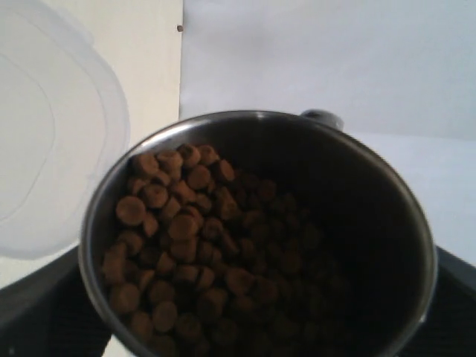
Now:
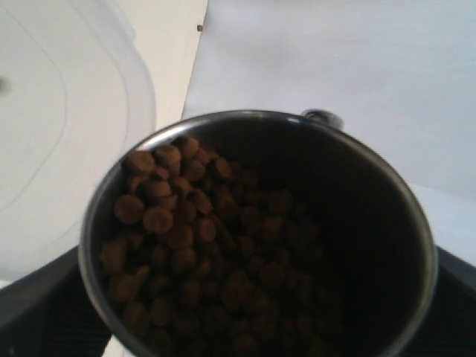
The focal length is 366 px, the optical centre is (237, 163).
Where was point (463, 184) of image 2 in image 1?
[456, 129]
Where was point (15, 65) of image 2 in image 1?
[10, 94]
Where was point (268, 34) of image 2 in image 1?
[245, 21]
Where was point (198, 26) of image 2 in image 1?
[178, 26]
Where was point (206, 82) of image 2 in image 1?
[195, 79]
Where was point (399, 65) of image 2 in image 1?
[374, 25]
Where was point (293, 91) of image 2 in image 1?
[278, 71]
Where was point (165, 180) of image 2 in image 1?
moved
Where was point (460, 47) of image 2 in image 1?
out of view
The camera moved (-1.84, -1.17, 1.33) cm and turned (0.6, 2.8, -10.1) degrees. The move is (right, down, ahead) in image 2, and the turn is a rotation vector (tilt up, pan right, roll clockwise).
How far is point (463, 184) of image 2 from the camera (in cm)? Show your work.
Same point in image 1: (456, 129)
Lens distortion: small
With the camera's turn undone = (456, 129) rotated by (-0.6, -2.8, 10.1) degrees = (435, 170)
Disparity in x = 435 - 463 = -28 px
Pixels from centre = 435 - 237 = 198 px
Depth = (focal length · move right - pixels from centre · move ahead) / disparity = (366 · (-1.84) - 198 · 1.33) / (-28) = (-673.44 - 263.34) / (-28) = -936.78 / (-28) = 33.5 cm
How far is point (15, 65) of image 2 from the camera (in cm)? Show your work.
Same point in image 1: (10, 94)
Lens distortion: small
With the camera's turn undone = (10, 94) rotated by (-0.6, -2.8, 10.1) degrees = (1, 54)
Disparity in x = 1 - 15 = -14 px
Pixels from centre = 1 - 237 = -236 px
Depth = (focal length · move right - pixels from centre · move ahead) / disparity = (366 · (-1.84) - (-236) · 1.33) / (-14) = (-673.44 - (-313.88)) / (-14) = -359.56 / (-14) = 25.7 cm
